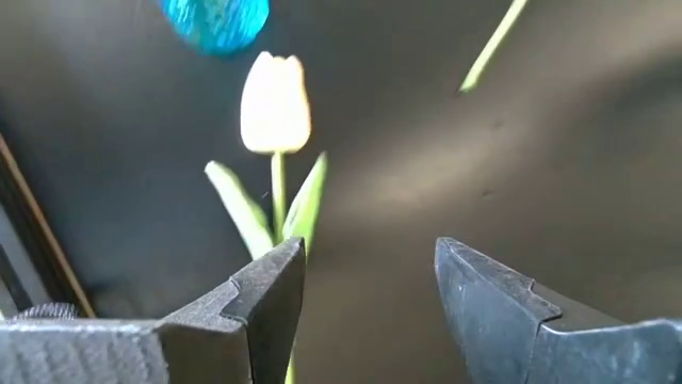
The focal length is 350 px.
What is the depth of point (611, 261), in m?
0.24
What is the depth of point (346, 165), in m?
0.21
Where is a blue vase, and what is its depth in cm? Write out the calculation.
Pixel: (218, 25)
Opposite edges: (174, 27), (262, 27)
Size in the image = 262 - 174 = 88 px
Real size ≈ 4.7 cm
Distance from the camera = focal length · real size / size in the image = 350 · 4.7 / 88 = 18.7 cm
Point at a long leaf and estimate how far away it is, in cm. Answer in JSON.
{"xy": [245, 211], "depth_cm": 18.3}
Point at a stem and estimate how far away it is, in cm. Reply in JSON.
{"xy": [278, 156], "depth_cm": 19.7}
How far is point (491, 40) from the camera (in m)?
0.23
